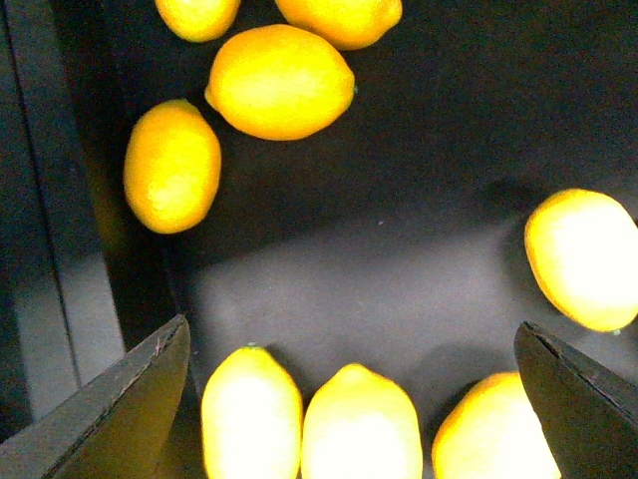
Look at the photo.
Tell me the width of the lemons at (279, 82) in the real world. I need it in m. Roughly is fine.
0.09 m.
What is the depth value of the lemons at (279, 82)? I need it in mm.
222 mm.
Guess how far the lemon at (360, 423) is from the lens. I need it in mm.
190 mm.
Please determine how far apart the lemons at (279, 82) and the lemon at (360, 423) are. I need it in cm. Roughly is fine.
18 cm.
